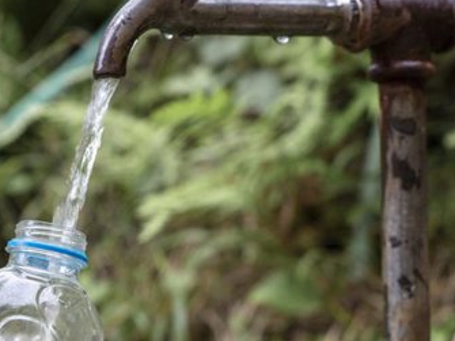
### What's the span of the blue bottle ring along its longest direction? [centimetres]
Estimated 3.1 cm.

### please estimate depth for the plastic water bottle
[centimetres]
Roughly 67.6 cm from the viewpoint.

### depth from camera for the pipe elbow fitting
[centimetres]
Somewhere near 64.9 cm.

